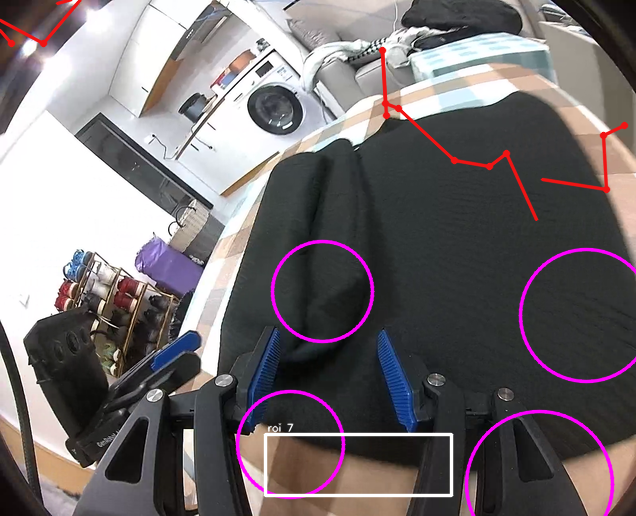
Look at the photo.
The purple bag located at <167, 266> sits 1.50 m from the camera.
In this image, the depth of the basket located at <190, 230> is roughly 1.55 m.
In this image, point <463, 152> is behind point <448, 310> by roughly 0.04 m.
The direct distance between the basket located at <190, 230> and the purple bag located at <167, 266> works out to 0.32 m.
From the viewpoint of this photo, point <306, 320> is 0.16 m away.
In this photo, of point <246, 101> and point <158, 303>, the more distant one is point <246, 101>.
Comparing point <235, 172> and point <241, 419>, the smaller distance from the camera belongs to point <241, 419>.
